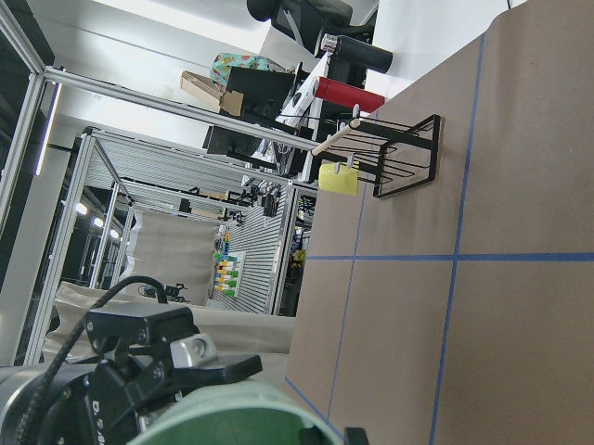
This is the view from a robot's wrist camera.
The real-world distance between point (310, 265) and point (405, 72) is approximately 0.66 m.
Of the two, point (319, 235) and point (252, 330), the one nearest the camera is point (319, 235).
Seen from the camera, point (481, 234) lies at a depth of 0.65 m.
